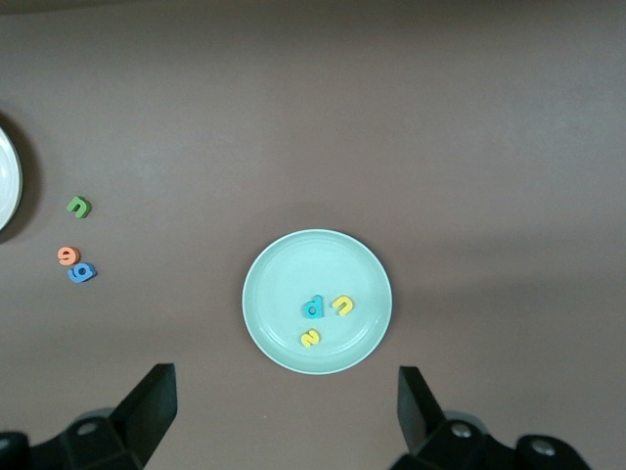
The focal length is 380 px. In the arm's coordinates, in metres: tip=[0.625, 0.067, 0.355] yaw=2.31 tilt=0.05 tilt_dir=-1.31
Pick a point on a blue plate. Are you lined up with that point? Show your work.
Blue plate: at (309, 268)
Spot straight below the gripper: (316, 256)
Error right in the picture ≈ -0.010 m
Error up in the picture ≈ -0.017 m
Picture right, in the arm's axes = (cos(yaw), sin(yaw)) = (cos(2.31), sin(2.31)) = (-0.674, 0.739)
Picture up, in the arm's axes = (-sin(yaw), cos(yaw)) = (-0.739, -0.674)
Move = error right × picture right + error up × picture up = -0.010 × (-0.674, 0.739) + (-0.017) × (-0.739, -0.674) = (0.019, 0.004) m
Goal = tip + move = (0.625, 0.067) + (0.019, 0.004) = (0.644, 0.071) m
Distance to move = √(0.019² + 0.004²) = 0.019 m
Lined up (within 0.02 m)? 0.019 < 0.02, so yes
